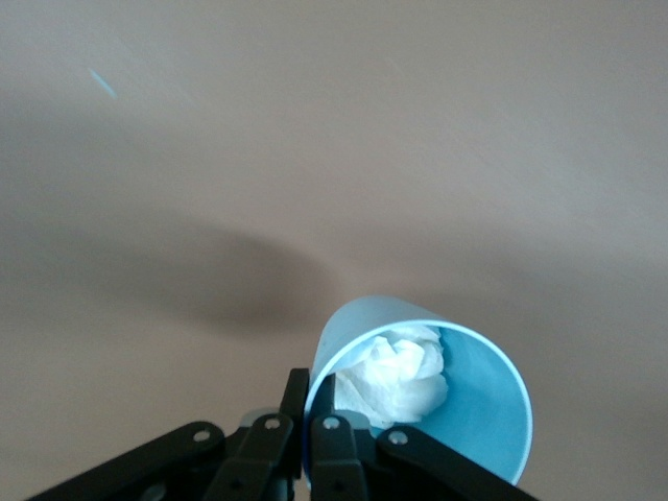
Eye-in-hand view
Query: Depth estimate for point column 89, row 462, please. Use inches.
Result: 11.9 in
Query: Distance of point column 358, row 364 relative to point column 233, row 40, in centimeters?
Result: 20.2 cm
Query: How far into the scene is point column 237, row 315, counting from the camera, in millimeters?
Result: 284 mm
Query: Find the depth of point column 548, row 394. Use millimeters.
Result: 318 mm
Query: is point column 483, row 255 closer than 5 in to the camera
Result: no
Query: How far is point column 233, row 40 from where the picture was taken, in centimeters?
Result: 24.2 cm
